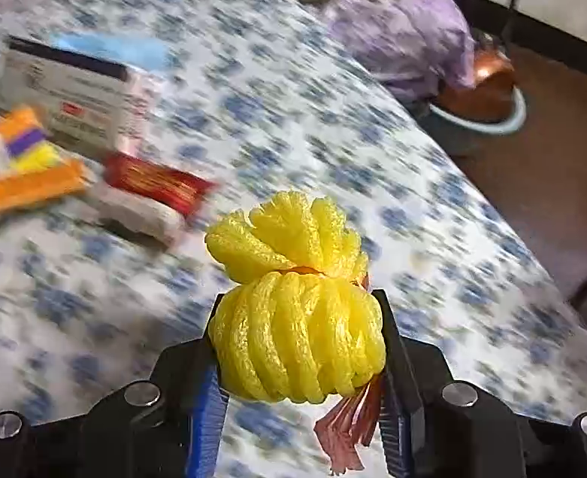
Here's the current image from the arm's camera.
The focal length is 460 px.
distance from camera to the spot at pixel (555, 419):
18.6 cm
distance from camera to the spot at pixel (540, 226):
95.1 cm
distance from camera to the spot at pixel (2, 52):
27.0 cm
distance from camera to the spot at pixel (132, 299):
19.2 cm
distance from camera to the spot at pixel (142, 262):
20.2 cm
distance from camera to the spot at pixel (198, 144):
24.7 cm
